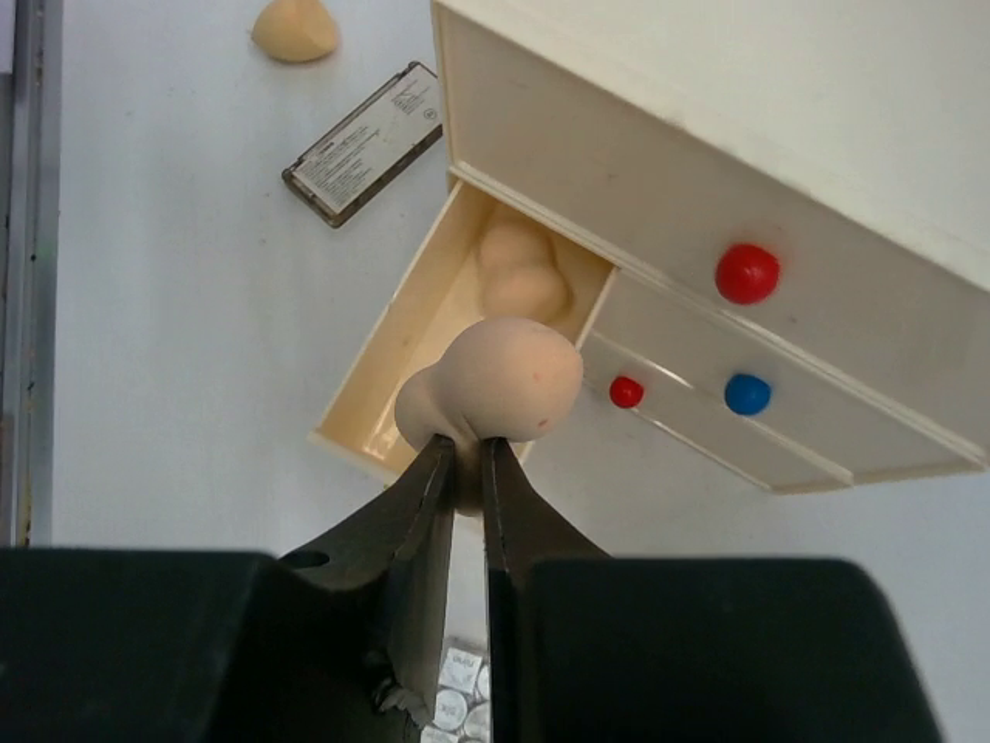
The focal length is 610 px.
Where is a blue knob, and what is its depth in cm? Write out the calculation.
Position in the image: (747, 393)
Opposite edges: (741, 413), (753, 377)
Apparent size = √((753 − 741)² + (413 − 377)²) = 38 px
Actual size ≈ 1.6 cm
Depth = focal length × actual size / apparent size = 610 × 1.6 / 38 = 25.7 cm
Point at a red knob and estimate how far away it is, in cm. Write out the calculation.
Position in the image: (747, 274)
Opposite edges: (718, 265), (776, 284)
Apparent size = √((776 − 718)² + (284 − 265)²) = 61 px
Actual size ≈ 1.8 cm
Depth = focal length × actual size / apparent size = 610 × 1.8 / 61 = 18.0 cm
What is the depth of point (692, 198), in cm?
17.7
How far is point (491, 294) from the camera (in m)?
0.269
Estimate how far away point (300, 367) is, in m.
0.380
